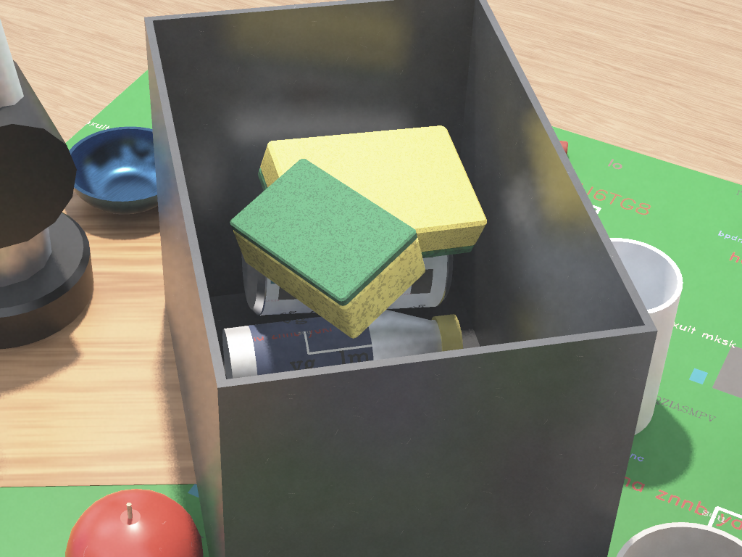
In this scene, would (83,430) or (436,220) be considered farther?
(83,430)

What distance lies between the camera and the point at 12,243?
3.036 feet

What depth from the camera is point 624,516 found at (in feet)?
2.903

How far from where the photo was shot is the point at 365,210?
0.775 meters

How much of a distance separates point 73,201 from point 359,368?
484mm

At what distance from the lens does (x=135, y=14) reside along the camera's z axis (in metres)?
2.975

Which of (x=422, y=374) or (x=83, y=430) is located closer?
(x=422, y=374)

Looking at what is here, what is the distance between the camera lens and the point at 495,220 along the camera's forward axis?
0.912 m

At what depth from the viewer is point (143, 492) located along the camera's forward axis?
805mm

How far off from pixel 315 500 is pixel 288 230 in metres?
0.146

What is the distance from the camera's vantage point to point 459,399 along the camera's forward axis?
684 mm

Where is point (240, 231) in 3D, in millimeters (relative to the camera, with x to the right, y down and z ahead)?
(-67, -24, 782)

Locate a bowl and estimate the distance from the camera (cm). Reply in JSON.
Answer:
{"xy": [117, 170], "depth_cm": 110.5}

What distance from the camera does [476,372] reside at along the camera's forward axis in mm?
674

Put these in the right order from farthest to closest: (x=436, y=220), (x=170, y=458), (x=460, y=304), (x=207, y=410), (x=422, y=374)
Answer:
(x=460, y=304) > (x=170, y=458) > (x=436, y=220) > (x=207, y=410) > (x=422, y=374)

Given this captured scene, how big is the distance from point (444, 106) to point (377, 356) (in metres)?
0.163

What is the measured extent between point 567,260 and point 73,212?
1.407ft

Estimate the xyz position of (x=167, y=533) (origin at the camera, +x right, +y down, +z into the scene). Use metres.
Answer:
(-0.106, 0.132, 0.785)
